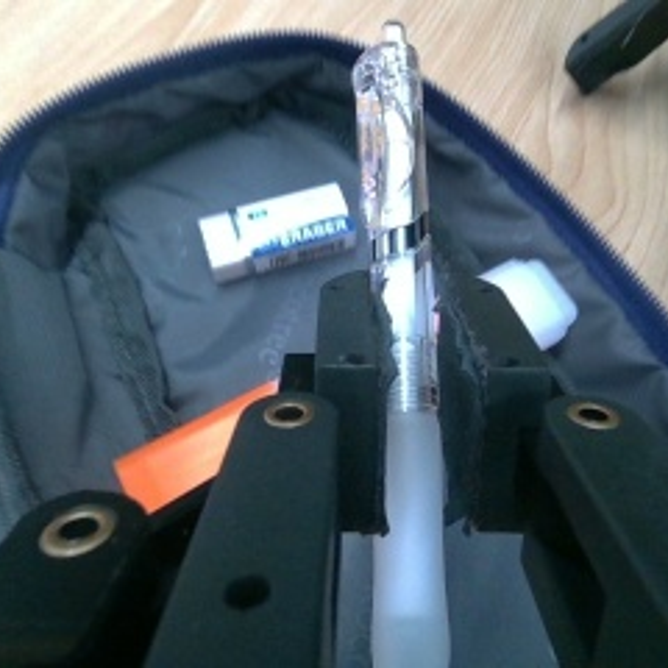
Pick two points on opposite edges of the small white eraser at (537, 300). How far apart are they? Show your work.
Real size ≈ 2.5 cm
Edges: (505, 262), (564, 332)
Apparent size = sqrt((564 - 505)^2 + (332 - 262)^2) = 92 px
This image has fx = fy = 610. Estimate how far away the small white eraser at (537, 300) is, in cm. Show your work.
Distance = focal length * real size / apparent size = 610 * 2.5 / 92 = 16.6 cm
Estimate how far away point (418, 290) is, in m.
0.104
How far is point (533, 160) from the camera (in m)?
0.220
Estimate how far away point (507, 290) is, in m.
0.159
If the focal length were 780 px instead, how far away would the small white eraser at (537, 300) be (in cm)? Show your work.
Distance = focal length * real size / apparent size = 780 * 2.5 / 92 = 21.2 cm
